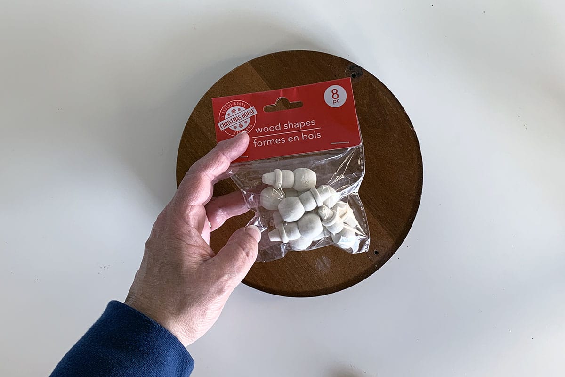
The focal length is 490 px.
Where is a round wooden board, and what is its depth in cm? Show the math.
Position in the image: (376, 184)
Edges: (270, 54), (372, 273)
Size in the image = √((372 - 270)² + (273 - 54)²) = 242 px
Physical size ≈ 19.0 cm
Depth = focal length · physical size / size in the image = 490 · 19.0 / 242 = 38.5 cm
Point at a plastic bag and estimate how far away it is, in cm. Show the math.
Position in the image: (287, 156)
Edges: (277, 90), (322, 246)
Size in the image = √((322 - 277)² + (246 - 90)²) = 162 px
Physical size ≈ 11.8 cm
Depth = focal length · physical size / size in the image = 490 · 11.8 / 162 = 35.7 cm
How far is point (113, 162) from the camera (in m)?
0.415
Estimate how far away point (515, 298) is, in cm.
40.4
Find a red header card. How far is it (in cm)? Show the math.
Position in the image: (291, 124)
Edges: (215, 125), (356, 116)
Size in the image = √((356 - 215)² + (125 - 116)²) = 141 px
Physical size ≈ 10.6 cm
Depth = focal length · physical size / size in the image = 490 · 10.6 / 141 = 36.8 cm
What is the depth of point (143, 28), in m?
0.434
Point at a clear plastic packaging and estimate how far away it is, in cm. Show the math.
Position in the image: (327, 174)
Edges: (243, 193), (361, 203)
Size in the image = √((361 - 243)² + (203 - 193)²) = 118 px
Physical size ≈ 8.6 cm
Depth = focal length · physical size / size in the image = 490 · 8.6 / 118 = 35.7 cm
